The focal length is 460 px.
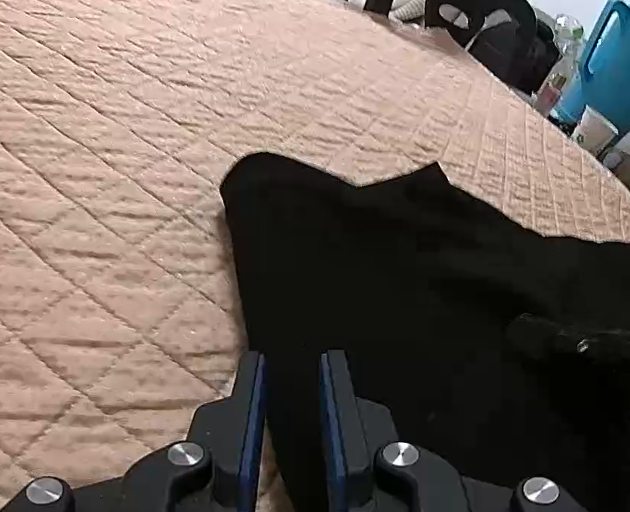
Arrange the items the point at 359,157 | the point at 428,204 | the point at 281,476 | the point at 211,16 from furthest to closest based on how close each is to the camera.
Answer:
1. the point at 211,16
2. the point at 359,157
3. the point at 428,204
4. the point at 281,476

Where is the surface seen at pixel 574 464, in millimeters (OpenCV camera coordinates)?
(115, 92, 166)

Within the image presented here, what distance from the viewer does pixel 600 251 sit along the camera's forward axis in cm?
32.3

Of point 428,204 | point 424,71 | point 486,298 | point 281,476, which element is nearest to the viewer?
point 281,476

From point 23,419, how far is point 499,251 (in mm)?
246

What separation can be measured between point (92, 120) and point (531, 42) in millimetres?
891

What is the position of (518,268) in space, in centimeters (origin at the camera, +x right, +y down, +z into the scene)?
(11.8, 0.8, 24.9)

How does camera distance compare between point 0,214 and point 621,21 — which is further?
point 621,21

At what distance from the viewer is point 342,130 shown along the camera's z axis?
31.0 cm

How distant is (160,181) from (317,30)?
1.180 feet

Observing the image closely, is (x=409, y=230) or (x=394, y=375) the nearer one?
(x=394, y=375)

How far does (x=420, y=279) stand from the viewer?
0.210m

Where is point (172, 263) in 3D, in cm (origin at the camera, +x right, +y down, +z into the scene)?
(-5.4, 0.3, 17.0)

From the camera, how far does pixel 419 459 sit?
0.079 meters

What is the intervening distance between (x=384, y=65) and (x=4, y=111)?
15.63 inches

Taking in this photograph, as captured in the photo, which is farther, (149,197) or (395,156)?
(395,156)

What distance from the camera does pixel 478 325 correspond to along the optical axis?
205 millimetres

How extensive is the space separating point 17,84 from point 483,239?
0.280 meters

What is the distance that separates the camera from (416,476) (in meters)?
0.074

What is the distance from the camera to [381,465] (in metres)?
0.078

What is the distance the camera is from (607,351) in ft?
0.556

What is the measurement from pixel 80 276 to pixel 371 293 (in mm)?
115

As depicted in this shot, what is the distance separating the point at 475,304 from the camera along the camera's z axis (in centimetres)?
21.4
